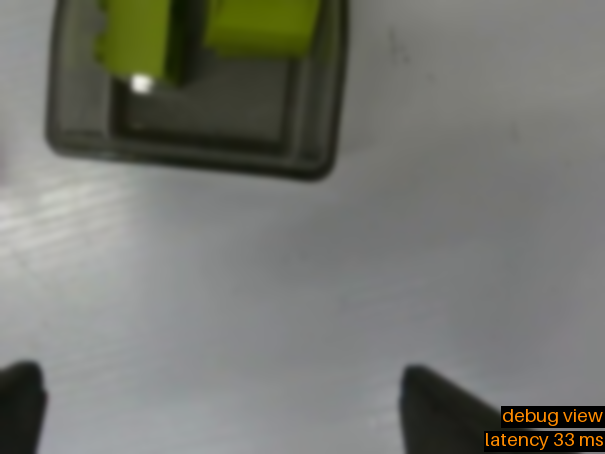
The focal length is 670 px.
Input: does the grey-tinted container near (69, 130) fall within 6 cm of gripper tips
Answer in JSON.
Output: {"estimate": false}
